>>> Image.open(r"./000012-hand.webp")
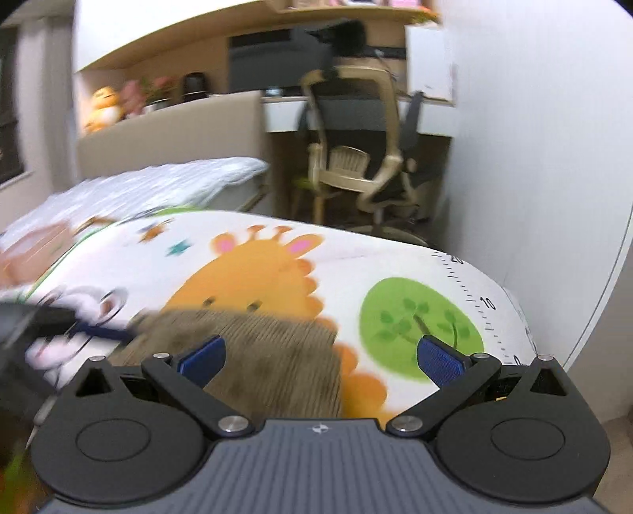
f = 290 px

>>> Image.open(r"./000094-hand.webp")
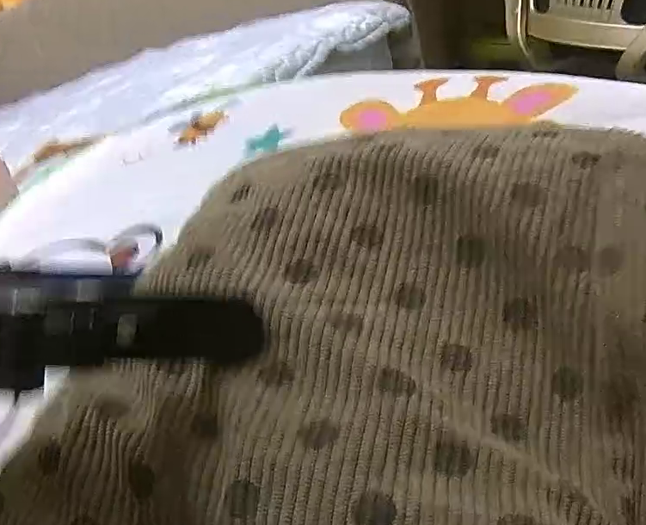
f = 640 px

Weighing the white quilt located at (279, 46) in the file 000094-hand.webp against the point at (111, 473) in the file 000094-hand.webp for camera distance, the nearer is the point at (111, 473) in the file 000094-hand.webp.
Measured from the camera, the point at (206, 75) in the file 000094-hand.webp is 97.8 centimetres away.
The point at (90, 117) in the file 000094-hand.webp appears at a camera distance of 105.1 centimetres.
